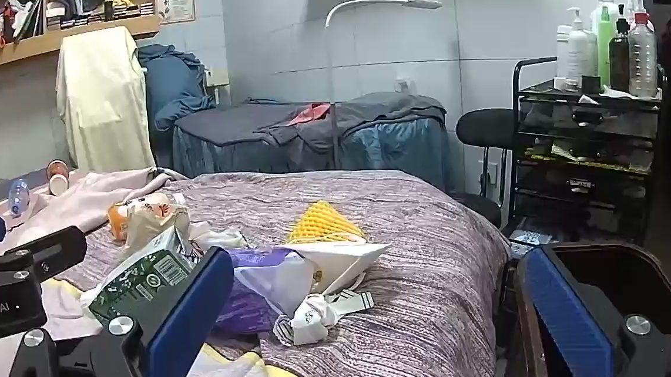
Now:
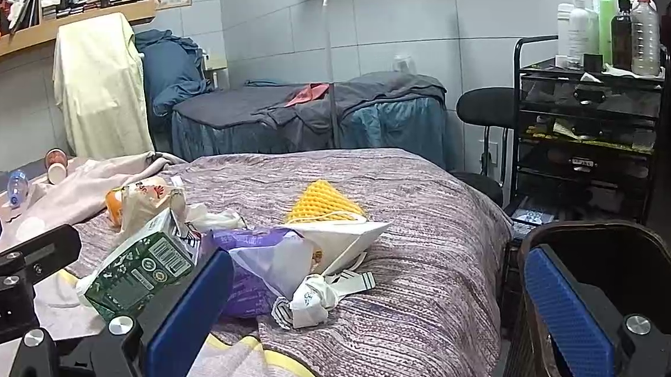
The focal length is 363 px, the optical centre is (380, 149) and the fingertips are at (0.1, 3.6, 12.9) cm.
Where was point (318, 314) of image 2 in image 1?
[318, 332]
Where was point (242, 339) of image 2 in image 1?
[244, 355]
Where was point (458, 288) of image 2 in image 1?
[454, 308]
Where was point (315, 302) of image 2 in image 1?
[316, 320]
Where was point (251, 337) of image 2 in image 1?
[253, 353]
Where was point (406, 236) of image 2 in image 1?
[405, 258]
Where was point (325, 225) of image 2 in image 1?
[326, 246]
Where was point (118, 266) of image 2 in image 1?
[123, 281]
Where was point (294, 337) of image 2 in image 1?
[295, 354]
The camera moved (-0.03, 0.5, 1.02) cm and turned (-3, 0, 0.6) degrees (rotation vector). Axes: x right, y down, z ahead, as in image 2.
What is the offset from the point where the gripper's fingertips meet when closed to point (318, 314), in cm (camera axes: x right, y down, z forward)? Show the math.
In image 1: (318, 332)
Lens distortion: too large to triangulate
Estimated depth ≈ 23.5 cm
Right of the camera ≈ -4.4 cm
Down from the camera ≈ 11.7 cm
From the fingertips = (right, down, depth) - fingertips = (-4.4, 11.7, 23.5) - (0.1, 3.6, 12.9) = (-4.5, 8.1, 10.6) cm
Between the fingers? no
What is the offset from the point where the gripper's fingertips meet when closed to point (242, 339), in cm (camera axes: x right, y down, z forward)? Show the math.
In image 1: (244, 355)
Lens distortion: too large to triangulate
Estimated depth ≈ 22.3 cm
Right of the camera ≈ -10.0 cm
Down from the camera ≈ 13.9 cm
From the fingertips = (right, down, depth) - fingertips = (-10.0, 13.9, 22.3) - (0.1, 3.6, 12.9) = (-10.1, 10.3, 9.4) cm
Between the fingers? no
